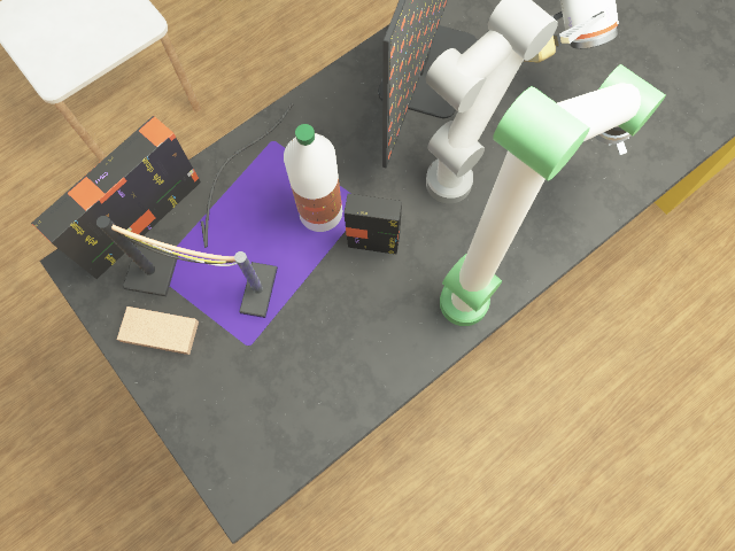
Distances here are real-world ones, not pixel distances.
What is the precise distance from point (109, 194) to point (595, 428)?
162.9 centimetres

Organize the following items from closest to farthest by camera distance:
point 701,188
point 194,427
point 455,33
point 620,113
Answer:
point 620,113 → point 194,427 → point 455,33 → point 701,188

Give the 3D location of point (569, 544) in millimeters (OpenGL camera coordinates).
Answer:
(600, -802, -2055)

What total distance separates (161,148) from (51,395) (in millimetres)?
1336

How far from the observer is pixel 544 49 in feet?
3.72

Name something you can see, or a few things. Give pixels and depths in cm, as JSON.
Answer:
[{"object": "monitor", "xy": [409, 62], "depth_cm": 118.4}, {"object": "box", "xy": [121, 195], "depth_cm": 123.1}]

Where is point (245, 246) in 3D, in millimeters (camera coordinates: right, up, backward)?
(-242, 58, -1369)

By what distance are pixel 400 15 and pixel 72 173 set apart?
6.102ft

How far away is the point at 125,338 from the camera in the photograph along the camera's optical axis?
1.29 meters

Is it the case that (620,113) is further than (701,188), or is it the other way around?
(701,188)

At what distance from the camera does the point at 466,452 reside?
7.034 feet

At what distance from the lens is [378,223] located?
1.22 meters

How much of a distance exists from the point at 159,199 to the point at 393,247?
0.46 meters

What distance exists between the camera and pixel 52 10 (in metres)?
2.14

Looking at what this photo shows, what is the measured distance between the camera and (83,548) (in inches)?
81.74

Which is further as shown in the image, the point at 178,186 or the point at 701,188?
the point at 701,188

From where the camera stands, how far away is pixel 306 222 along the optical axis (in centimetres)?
134.9

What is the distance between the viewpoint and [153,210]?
134.6cm
